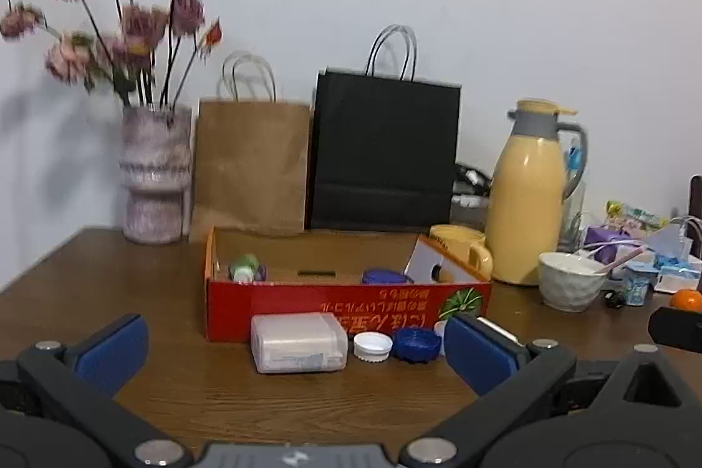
End to end, the translucent plastic container spans about 3.5 in.
The range from the camera to the brown paper bag is 32.4 in.
Looking at the translucent plastic container and the mottled pink vase, the camera sits closer to the translucent plastic container.
